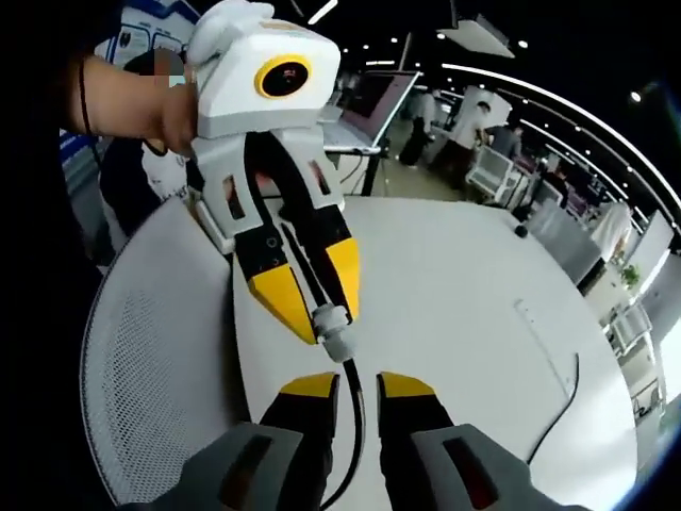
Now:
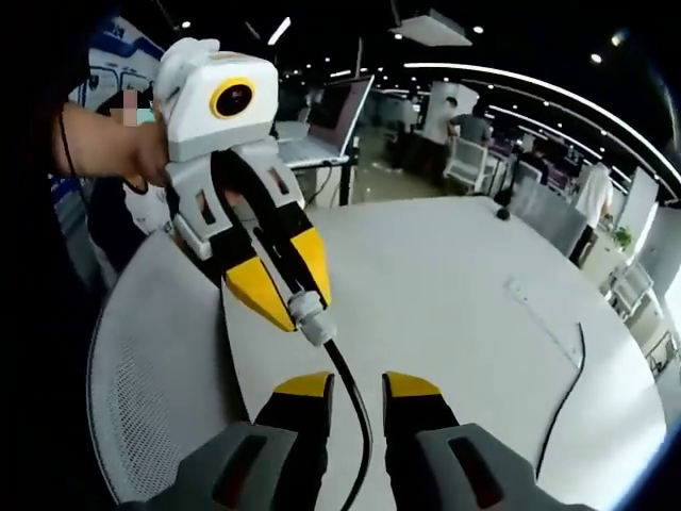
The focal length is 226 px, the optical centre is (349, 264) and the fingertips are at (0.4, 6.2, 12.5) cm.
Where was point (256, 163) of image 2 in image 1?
[297, 152]
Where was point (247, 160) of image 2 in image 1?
[287, 147]
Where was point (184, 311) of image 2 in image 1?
[191, 288]
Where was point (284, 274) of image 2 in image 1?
[312, 283]
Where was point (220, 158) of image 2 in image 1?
[257, 140]
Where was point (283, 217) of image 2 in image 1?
[320, 222]
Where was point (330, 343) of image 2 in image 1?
[349, 361]
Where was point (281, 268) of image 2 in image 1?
[309, 276]
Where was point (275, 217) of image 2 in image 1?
[311, 220]
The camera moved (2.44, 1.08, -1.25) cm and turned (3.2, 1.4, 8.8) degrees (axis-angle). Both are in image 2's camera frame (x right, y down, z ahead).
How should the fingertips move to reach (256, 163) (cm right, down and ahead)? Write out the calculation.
Same point in image 1: (297, 152)
Lens distortion: too large to triangulate
Depth by eye: about 13.7 cm
Right of the camera: about -6.5 cm
Down from the camera: about -7.1 cm
Offset = (right, down, depth) - fingertips = (-6.5, -7.1, 13.7) - (0.4, 6.2, 12.5) = (-6.9, -13.3, 1.2) cm
Between the fingers? no
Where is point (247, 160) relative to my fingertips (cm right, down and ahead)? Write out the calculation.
Same point in image 1: (287, 147)
Lens distortion: too large to triangulate
Depth by eye: about 13.3 cm
Right of the camera: about -7.1 cm
Down from the camera: about -7.3 cm
Offset = (right, down, depth) - fingertips = (-7.1, -7.3, 13.3) - (0.4, 6.2, 12.5) = (-7.5, -13.5, 0.8) cm
Between the fingers? no
